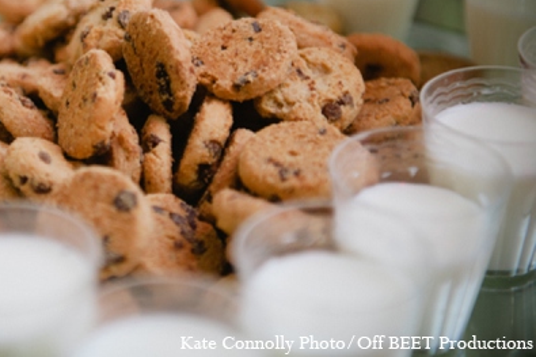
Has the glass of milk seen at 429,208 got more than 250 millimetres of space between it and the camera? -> Yes.
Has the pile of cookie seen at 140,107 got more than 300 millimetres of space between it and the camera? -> Yes.
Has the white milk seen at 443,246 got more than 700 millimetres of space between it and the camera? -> No.
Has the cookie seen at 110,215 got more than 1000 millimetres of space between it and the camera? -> No.
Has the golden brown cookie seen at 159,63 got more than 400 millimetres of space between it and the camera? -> Yes.
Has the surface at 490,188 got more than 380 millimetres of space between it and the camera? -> Yes.
